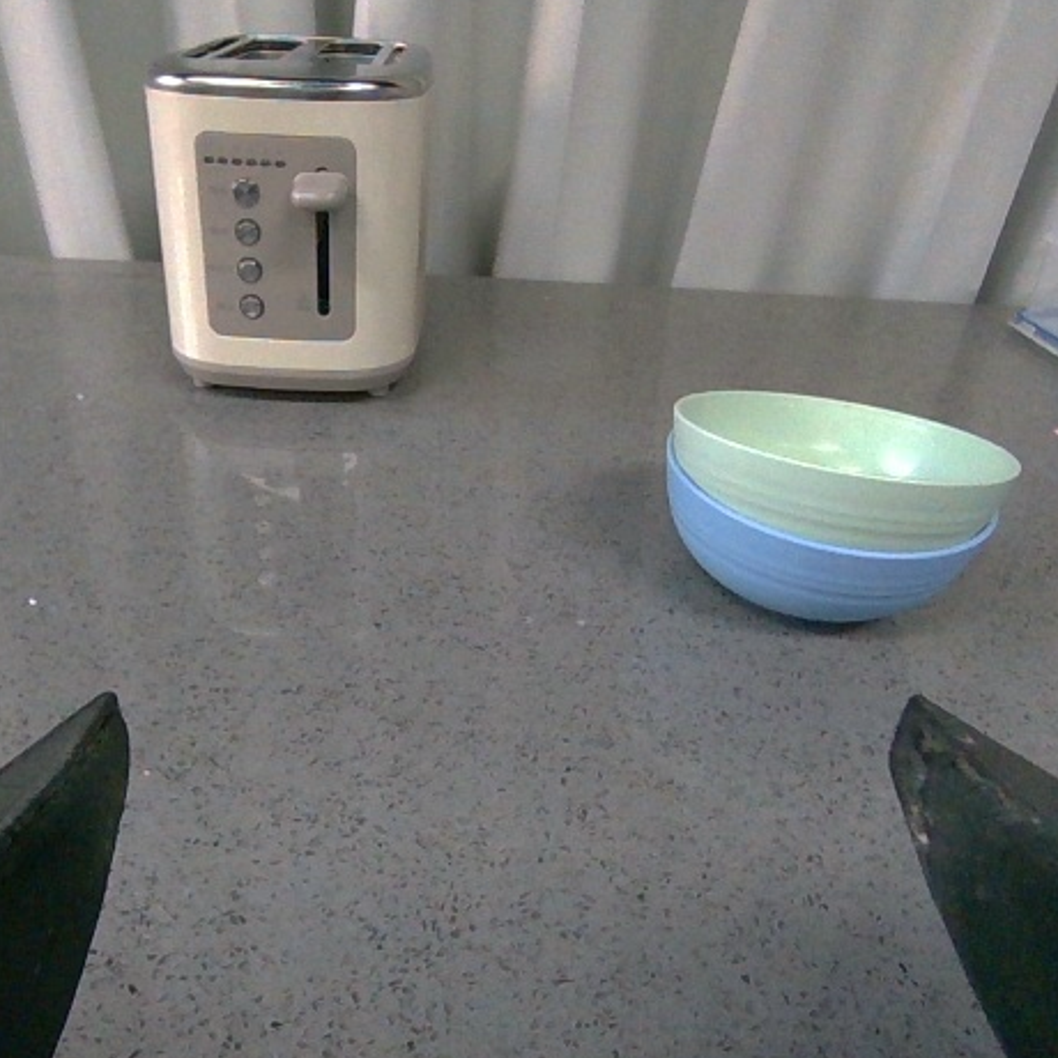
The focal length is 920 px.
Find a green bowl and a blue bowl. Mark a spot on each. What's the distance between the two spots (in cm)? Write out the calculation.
Green bowl: pixel (822, 470), depth ≈ 33.1 cm
Blue bowl: pixel (801, 578), depth ≈ 35.1 cm
Difference in the image plane ≈ 4.0 cm
Depth difference = 35.1 - 33.1 = 2.0 cm
Total distance = sqrt(difference in the image plane^2 + depth difference^2) = sqrt(4.0^2 + 2.0^2) = 4.5 cm
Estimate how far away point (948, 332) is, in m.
0.727
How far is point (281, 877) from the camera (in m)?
0.273
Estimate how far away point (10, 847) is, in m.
0.075
